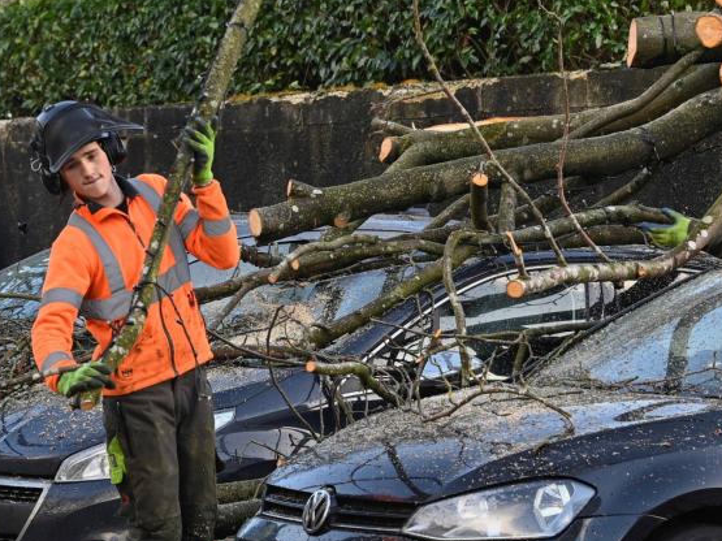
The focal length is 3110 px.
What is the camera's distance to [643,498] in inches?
366

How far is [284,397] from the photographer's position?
1247cm

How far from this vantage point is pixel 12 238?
29.7 m

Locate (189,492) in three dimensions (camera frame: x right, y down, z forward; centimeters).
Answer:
(-60, 77, 1080)

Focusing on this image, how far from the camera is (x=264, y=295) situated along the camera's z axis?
14.8m

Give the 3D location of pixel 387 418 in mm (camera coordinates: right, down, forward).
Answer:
(93, 529, 11141)

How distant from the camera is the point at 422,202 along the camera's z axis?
604 inches

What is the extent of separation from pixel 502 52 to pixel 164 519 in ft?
43.2

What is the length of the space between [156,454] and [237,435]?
2196 mm

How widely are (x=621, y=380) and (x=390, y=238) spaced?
3606mm

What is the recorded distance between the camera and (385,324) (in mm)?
13220

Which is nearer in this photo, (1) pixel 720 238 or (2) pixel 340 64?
(1) pixel 720 238

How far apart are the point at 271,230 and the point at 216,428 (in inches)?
74.2

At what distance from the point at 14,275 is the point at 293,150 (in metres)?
7.29

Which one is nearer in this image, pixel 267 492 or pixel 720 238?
pixel 267 492

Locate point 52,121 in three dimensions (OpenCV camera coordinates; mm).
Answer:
(-1041, -503, 10543)

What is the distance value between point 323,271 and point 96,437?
1.89 meters

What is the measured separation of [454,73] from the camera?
78.2 ft

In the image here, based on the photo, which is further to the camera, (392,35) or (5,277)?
(392,35)

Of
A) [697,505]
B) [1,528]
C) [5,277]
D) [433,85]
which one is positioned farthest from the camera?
[433,85]

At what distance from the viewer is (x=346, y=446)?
1061 centimetres

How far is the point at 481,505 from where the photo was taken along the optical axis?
30.9ft

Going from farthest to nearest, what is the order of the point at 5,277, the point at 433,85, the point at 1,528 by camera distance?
the point at 433,85, the point at 5,277, the point at 1,528
